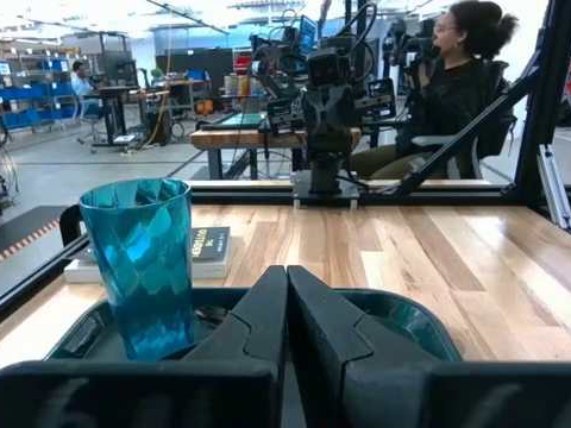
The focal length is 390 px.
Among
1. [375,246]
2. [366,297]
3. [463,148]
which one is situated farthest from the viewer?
[463,148]

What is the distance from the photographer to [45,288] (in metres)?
0.456

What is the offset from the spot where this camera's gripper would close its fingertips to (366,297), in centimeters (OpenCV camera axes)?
(8.4, 6.8, 30.4)

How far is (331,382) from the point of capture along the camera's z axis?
0.220 ft

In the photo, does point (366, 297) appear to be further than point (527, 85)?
No

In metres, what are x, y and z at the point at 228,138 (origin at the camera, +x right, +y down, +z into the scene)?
(-0.256, -0.338, 1.718)

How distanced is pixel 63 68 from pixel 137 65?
105.6 cm

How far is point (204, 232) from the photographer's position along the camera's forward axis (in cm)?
57.7

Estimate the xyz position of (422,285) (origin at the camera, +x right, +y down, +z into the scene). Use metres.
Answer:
(0.161, 0.085, 0.468)

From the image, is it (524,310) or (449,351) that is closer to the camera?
(449,351)

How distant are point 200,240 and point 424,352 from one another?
507 millimetres

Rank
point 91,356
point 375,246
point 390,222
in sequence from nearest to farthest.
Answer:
point 91,356 < point 375,246 < point 390,222

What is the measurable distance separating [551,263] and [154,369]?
597 millimetres

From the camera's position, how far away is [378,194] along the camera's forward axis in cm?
73.7

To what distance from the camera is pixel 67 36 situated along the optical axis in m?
4.938

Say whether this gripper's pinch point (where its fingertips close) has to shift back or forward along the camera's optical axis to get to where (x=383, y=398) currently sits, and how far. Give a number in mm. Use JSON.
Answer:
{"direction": "back", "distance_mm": 61}

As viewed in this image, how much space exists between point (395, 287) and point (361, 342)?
0.422m

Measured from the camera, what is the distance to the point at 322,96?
0.564 metres

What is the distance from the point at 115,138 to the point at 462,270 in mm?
5669

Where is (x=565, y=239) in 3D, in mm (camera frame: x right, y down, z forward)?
(402, 37, 585)

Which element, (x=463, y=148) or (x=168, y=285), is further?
(x=463, y=148)

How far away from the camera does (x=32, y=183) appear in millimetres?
3939

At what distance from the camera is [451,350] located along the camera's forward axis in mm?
325

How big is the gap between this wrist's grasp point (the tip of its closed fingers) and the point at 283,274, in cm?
1.2

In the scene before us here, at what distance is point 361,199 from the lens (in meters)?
0.736

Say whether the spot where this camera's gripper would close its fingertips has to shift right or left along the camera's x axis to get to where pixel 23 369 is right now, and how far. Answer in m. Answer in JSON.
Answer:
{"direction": "left", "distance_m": 0.025}

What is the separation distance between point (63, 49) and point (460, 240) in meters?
5.841
